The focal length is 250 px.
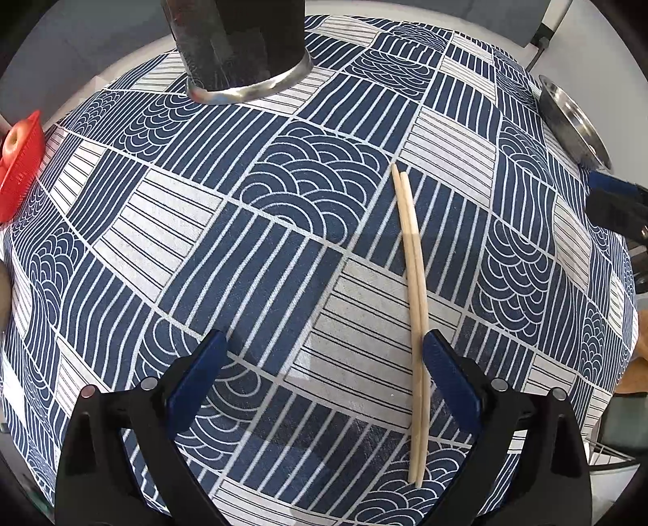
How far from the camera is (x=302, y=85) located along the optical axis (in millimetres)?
161

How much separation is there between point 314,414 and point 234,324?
6.0 cm

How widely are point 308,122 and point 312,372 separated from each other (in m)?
0.152

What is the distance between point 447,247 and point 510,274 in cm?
5.4

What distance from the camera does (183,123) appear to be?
147mm

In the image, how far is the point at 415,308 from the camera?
4.76 inches

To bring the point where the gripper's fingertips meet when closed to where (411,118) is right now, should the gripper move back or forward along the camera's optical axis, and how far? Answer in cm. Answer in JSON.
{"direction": "forward", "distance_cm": 2.6}

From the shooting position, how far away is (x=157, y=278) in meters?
0.118

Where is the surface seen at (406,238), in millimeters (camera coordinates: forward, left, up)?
(129, -45, 14)

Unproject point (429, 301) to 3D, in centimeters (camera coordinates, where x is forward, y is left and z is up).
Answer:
(12.3, -5.6, -2.0)

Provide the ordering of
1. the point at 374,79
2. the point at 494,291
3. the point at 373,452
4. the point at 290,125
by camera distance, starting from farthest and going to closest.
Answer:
the point at 374,79, the point at 290,125, the point at 494,291, the point at 373,452

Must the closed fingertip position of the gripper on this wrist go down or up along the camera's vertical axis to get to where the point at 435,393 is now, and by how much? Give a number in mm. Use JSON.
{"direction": "down", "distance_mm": 35}

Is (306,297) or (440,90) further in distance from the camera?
(440,90)

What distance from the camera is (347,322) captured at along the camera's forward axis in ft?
0.390

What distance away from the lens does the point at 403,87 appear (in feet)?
0.549

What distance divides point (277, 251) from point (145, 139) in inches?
5.92

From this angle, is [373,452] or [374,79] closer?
[373,452]

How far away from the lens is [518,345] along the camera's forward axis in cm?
11.8

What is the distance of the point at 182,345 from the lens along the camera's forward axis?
11.1cm

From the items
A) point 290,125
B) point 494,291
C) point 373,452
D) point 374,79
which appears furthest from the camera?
point 374,79

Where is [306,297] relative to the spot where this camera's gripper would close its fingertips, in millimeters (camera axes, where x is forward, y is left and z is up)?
(-10, 8, 18)

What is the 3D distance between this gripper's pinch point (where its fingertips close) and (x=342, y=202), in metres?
0.069

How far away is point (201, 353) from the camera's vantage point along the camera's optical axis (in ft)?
0.284

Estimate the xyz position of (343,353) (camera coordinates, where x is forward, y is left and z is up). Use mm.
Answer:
(115, -10, -43)

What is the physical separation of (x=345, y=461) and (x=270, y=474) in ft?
0.133

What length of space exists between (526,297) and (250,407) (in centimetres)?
18.2

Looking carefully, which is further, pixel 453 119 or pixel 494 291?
pixel 453 119
